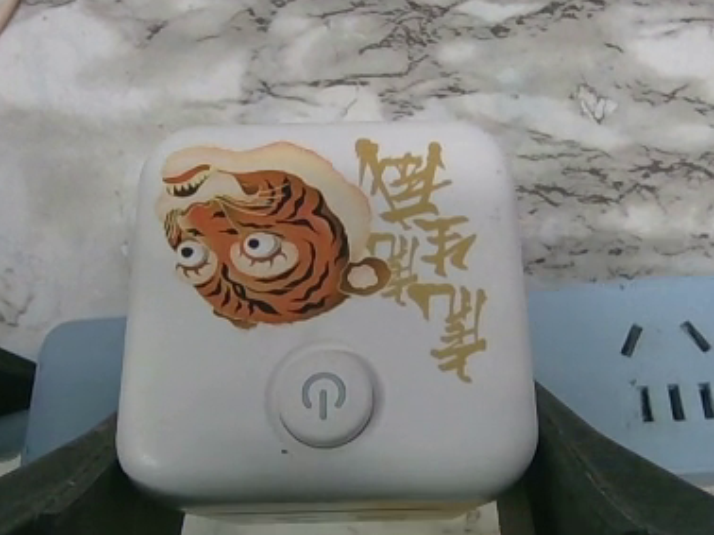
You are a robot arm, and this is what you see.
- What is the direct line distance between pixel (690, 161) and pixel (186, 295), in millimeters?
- roughly 141 mm
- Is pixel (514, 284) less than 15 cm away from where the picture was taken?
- yes
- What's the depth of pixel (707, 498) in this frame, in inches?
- 3.2 in from the camera.
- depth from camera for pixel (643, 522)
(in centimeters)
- Roughly 7.4 cm from the viewpoint.
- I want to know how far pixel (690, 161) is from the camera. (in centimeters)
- Roughly 18.7 cm.
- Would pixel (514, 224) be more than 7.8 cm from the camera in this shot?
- yes
